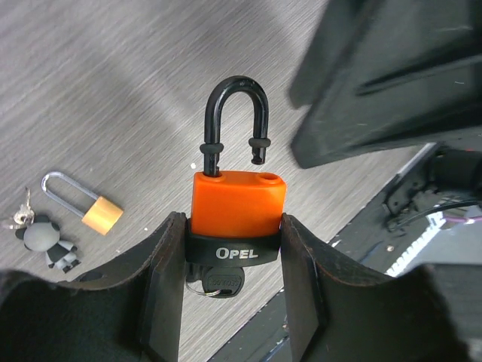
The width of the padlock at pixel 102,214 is 25 millimetres.
